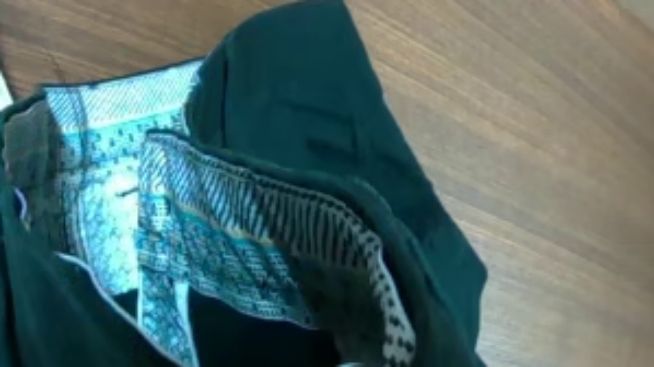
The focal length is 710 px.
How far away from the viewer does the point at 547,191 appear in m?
0.547

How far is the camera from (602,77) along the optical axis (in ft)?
2.000

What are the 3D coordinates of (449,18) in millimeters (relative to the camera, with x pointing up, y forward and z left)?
(111, 497, -84)

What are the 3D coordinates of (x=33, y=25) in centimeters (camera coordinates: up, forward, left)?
(6.9, 32.4, 12.9)

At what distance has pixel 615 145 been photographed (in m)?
0.614

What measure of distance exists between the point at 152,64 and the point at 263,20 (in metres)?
0.067

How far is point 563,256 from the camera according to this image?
55.2cm

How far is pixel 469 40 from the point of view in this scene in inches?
19.92

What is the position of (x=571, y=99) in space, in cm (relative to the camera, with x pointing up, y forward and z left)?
(6.7, 57.9, -19.8)

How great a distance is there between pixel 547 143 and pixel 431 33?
0.457 ft

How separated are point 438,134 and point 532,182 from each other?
105mm

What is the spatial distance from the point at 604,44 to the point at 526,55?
0.114 metres

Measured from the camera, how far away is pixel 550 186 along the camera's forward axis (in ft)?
1.803

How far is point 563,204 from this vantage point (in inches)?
21.96

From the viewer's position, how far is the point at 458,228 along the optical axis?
47.9 centimetres

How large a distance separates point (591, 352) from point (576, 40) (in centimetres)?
25.6

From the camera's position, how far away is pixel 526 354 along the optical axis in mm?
513
